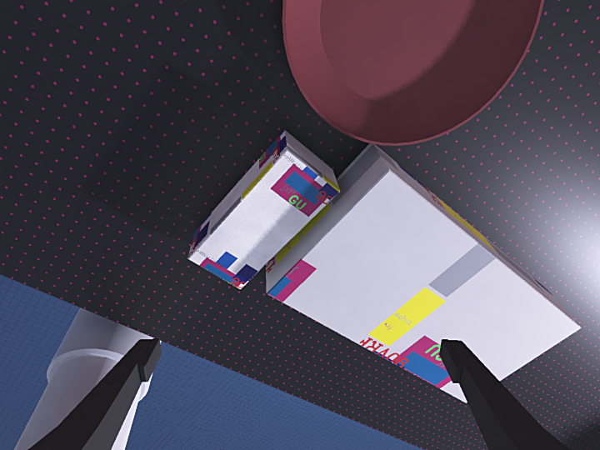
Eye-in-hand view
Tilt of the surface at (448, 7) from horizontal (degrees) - 0°
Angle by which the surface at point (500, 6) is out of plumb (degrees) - 58°
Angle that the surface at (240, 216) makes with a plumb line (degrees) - 90°
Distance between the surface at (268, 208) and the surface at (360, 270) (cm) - 8.0 centimetres
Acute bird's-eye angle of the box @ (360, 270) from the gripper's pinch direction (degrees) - 40°
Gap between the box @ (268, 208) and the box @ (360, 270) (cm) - 0.8 centimetres
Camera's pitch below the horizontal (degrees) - 57°
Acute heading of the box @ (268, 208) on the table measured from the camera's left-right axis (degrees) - 48°
